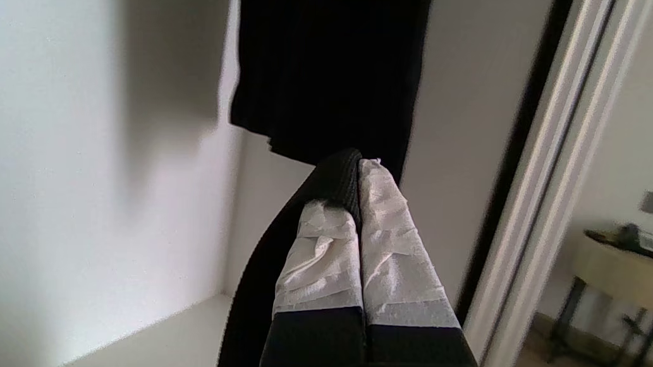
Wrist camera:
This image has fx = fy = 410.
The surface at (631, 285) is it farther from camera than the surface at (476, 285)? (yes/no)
yes
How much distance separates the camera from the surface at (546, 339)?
207.5 centimetres
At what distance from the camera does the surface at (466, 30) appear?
56.0 centimetres
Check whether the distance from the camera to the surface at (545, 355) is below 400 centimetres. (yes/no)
yes
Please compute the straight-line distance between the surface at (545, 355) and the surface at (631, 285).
51.0 centimetres
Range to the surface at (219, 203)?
79.9 centimetres
